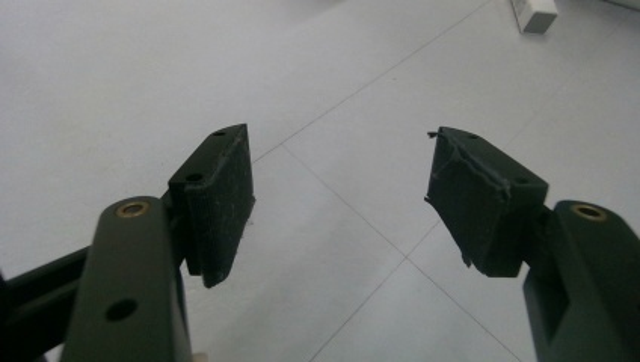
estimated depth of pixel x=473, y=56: 24.2 centimeters
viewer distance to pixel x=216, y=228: 8.2 centimeters
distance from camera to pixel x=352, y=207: 17.2 centimeters
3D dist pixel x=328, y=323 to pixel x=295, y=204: 6.0 centimeters
